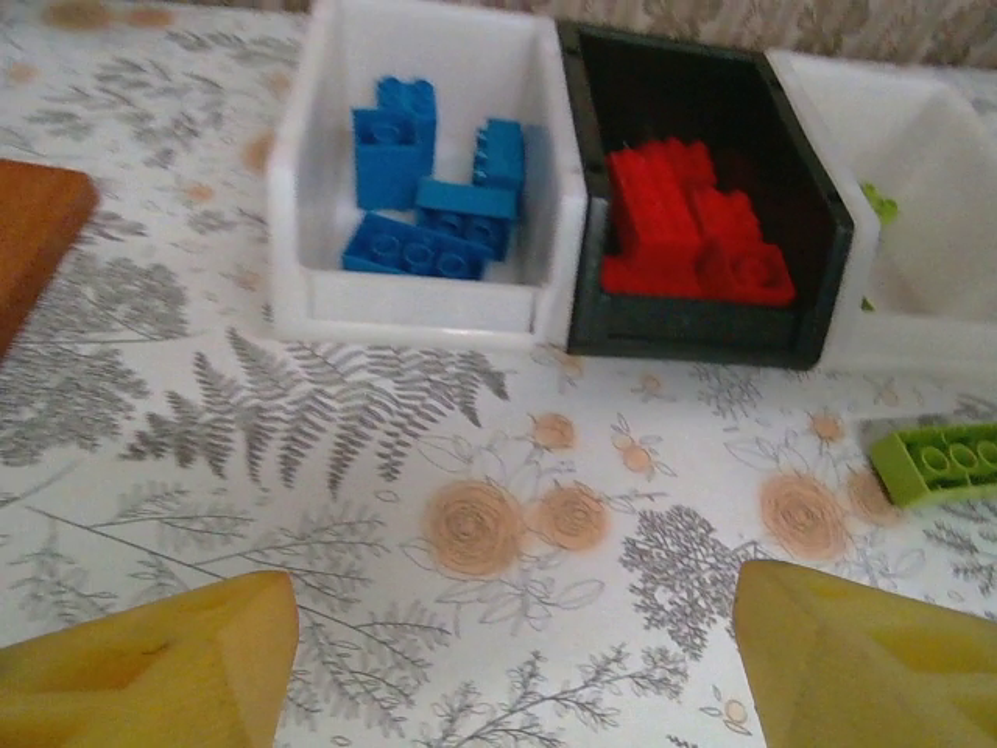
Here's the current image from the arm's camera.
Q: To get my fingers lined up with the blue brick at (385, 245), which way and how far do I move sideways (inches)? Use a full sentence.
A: The TCP must translate sideways to align with the blue brick at (385, 245), by 2.3 in to the left.
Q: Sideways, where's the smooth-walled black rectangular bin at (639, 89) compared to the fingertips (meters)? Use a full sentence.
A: Lining my fingers up with the smooth-walled black rectangular bin at (639, 89) takes a sideways move of 0.074 m to the right.
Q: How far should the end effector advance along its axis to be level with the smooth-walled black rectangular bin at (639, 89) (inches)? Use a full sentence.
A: Along where the gripper points, the separation between its tips and the smooth-walled black rectangular bin at (639, 89) is 12.1 in.
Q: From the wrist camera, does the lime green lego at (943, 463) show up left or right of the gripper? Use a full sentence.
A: Relative to the end effector, the lime green lego at (943, 463) falls on the right.
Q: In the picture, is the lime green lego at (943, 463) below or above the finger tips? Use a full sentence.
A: The lime green lego at (943, 463) appears above the finger tips in the picture.
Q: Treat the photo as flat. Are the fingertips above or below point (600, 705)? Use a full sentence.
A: In the photo, the fingertips are above point (600, 705).
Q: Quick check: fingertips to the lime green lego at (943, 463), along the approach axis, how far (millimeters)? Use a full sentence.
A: The fingertips would draw level with the lime green lego at (943, 463) after a forward move of 158 mm.
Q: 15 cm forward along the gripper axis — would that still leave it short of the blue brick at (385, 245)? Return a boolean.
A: True
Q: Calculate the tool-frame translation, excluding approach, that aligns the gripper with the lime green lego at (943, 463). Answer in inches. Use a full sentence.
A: In the gripper's own frame, pointing the fingers straight at the lime green lego at (943, 463) calls for a shift of 7.7 in to the right and 3.2 in down.
